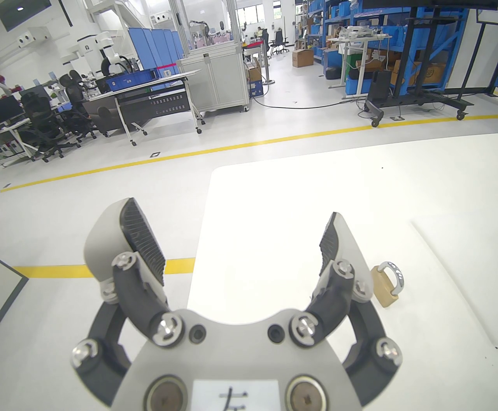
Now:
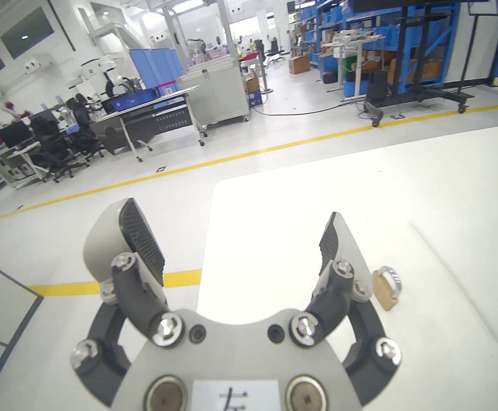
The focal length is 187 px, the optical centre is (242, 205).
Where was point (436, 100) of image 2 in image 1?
[436, 105]
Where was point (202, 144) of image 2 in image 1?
[199, 131]
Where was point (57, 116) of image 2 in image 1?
[50, 93]
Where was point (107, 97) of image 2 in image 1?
[102, 76]
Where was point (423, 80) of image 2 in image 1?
[425, 84]
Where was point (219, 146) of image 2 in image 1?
[217, 135]
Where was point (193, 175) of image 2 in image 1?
[188, 162]
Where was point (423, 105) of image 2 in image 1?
[422, 109]
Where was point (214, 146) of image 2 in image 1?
[212, 134]
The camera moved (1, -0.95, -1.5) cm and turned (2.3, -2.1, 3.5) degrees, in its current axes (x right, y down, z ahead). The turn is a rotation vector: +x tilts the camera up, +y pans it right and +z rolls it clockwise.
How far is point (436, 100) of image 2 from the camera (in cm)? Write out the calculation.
Match in image 1: (436, 105)
Lens distortion: too large to triangulate
Estimated depth: about 208.5 cm
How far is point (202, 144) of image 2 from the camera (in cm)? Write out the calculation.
Match in image 1: (199, 131)
Lens distortion: small
With the camera's turn undone = (199, 131) rotated by (-2.3, 2.1, -3.5) degrees = (203, 143)
Disparity in x = 203 - 202 = 1 px, too small to triangulate
Estimated depth: about 267.4 cm
